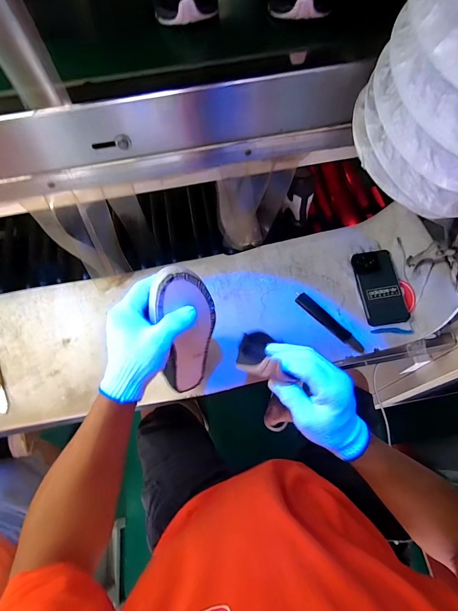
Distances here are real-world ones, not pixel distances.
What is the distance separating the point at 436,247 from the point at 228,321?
401 mm

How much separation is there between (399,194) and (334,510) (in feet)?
1.461

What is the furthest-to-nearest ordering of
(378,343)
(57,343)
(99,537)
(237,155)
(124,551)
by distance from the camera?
1. (124,551)
2. (57,343)
3. (378,343)
4. (237,155)
5. (99,537)

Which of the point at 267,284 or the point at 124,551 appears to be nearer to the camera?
the point at 267,284

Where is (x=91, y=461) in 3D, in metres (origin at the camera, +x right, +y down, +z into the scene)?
(-0.161, 0.185, 0.346)

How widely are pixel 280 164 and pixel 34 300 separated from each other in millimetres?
581

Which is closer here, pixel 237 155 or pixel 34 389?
pixel 237 155

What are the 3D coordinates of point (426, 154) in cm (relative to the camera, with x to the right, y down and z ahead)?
(21.9, -16.3, 34.2)

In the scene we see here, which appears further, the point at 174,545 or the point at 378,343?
the point at 378,343

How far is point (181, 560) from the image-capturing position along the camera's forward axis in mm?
317

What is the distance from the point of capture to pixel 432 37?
0.280m

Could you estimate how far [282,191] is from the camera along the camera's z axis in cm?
58.8

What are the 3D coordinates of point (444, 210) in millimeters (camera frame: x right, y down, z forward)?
(283, -121, 395)

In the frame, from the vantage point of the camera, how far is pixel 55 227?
1.841 feet

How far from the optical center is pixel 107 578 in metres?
0.940

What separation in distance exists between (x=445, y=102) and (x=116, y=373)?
1.445ft

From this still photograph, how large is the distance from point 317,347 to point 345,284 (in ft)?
0.501

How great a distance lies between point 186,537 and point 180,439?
0.307m

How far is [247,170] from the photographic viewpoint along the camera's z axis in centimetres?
53.2

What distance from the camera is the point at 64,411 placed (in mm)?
564

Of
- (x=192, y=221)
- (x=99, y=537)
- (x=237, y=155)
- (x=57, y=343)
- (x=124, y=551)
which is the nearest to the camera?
(x=99, y=537)

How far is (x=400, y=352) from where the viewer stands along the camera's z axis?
57.4cm

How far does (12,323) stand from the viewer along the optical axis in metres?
0.670
